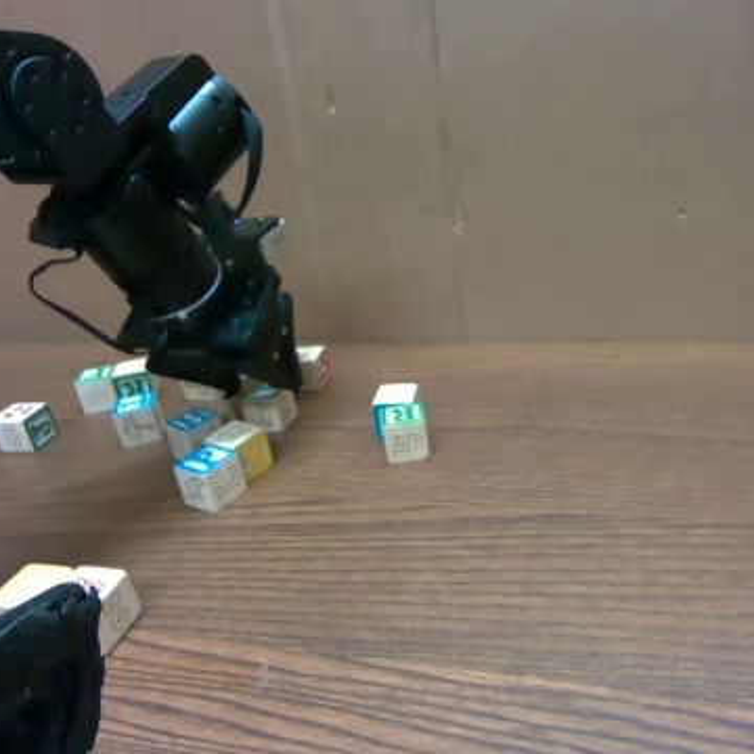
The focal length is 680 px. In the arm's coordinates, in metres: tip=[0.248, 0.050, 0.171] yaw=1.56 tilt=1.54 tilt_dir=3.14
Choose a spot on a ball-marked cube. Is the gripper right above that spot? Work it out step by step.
Ball-marked cube: pixel (210, 474)
Going straight down, the gripper lands: below the picture
Offset right in the picture ≈ -0.179 m
Offset up in the picture ≈ 0.286 m
Picture right, in the arm's axes = (cos(yaw), sin(yaw)) = (cos(1.56), sin(1.56)) = (0.011, 1.000)
Picture up, in the arm's axes = (-sin(yaw), cos(yaw)) = (-1.000, 0.011)
Move = offset right × picture right + offset up × picture up = -0.179 × (0.011, 1.000) + 0.286 × (-1.000, 0.011) = (-0.288, -0.176) m
Goal = tip + move = (0.248, 0.050) + (-0.288, -0.176) = (-0.040, -0.126) m
Distance to move = √((-0.288)² + (-0.176)²) = 0.338 m
Lined up (within 0.02 m)? 0.338 ≥ 0.02, so no
